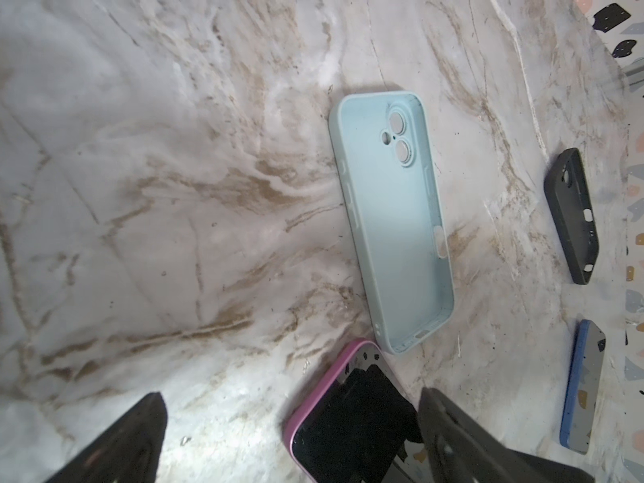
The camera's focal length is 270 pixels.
<question>In a straight line, how far is the black case at pixel (568, 197) from the fingertips? [cm] Number only.</question>
<answer>39.1</answer>
<question>does the tool need to go right to center on the light blue phone case at pixel (385, 168)
(Y/N)</question>
<answer>Y</answer>
<question>From the camera's perspective on the wrist, up or down to point at the light blue phone case at pixel (385, 168)?</question>
<answer>up</answer>
